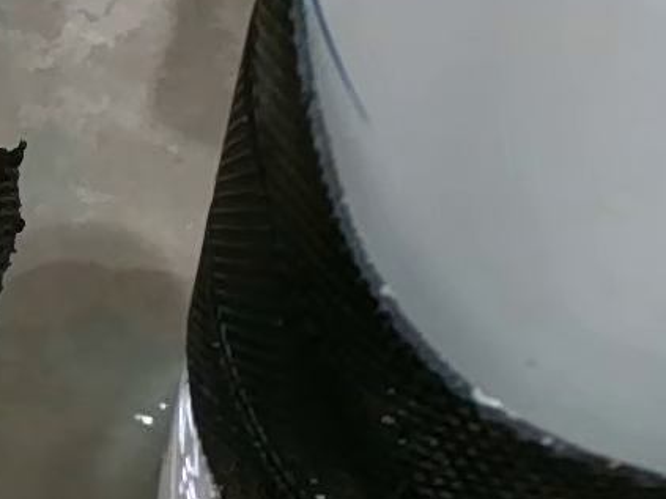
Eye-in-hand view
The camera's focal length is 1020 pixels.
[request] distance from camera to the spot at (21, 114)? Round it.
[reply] The spot at (21, 114) sits about 29 centimetres away.
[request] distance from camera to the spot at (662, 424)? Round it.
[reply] The spot at (662, 424) sits about 6 centimetres away.
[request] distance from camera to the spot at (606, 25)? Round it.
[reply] The spot at (606, 25) sits about 5 centimetres away.
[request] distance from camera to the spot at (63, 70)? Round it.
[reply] The spot at (63, 70) sits about 30 centimetres away.
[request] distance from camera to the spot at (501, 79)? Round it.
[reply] The spot at (501, 79) sits about 5 centimetres away.
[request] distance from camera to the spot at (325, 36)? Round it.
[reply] The spot at (325, 36) sits about 6 centimetres away.
